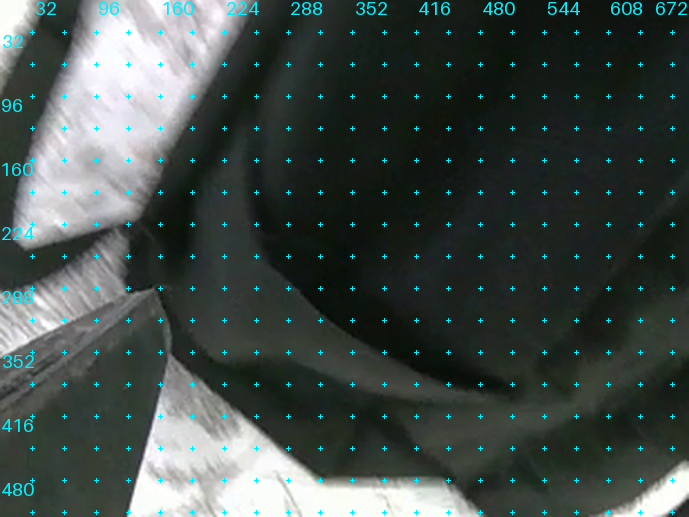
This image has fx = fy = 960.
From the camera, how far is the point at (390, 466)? 38.0cm
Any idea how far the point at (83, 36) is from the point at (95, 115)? 4.3cm
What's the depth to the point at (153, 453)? 38.0cm
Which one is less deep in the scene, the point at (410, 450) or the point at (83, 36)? the point at (410, 450)
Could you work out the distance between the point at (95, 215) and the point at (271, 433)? 12.0cm
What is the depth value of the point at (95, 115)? 43.6cm
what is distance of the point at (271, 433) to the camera 38.2cm
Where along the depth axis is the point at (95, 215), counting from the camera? 41.7cm
